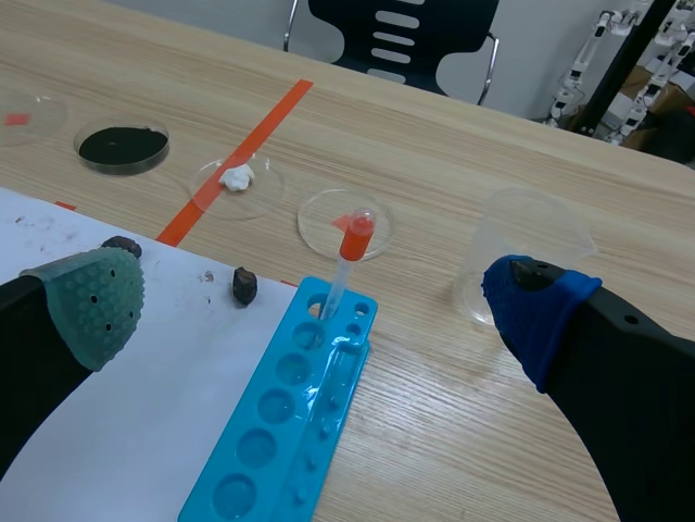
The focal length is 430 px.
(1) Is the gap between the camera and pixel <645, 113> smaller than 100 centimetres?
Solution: Nope.
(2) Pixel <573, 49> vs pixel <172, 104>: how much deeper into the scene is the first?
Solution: 109.6 centimetres.
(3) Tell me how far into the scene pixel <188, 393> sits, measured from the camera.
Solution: 28.7 centimetres.
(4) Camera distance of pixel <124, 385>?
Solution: 28.5 centimetres.
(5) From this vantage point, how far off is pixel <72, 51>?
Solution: 54.4 centimetres.
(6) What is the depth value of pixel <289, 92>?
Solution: 54.4 centimetres.
